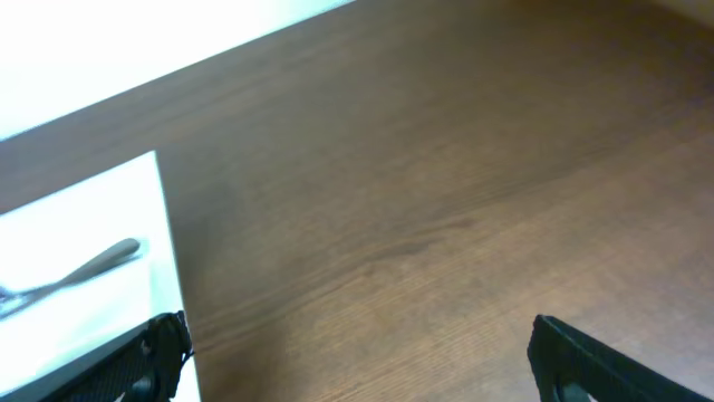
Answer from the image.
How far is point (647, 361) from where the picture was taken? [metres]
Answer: 0.237 metres
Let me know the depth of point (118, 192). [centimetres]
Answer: 34.5 centimetres
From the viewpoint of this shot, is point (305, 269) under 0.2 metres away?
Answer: no
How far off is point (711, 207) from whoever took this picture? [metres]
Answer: 0.287 metres
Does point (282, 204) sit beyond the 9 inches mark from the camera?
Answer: yes
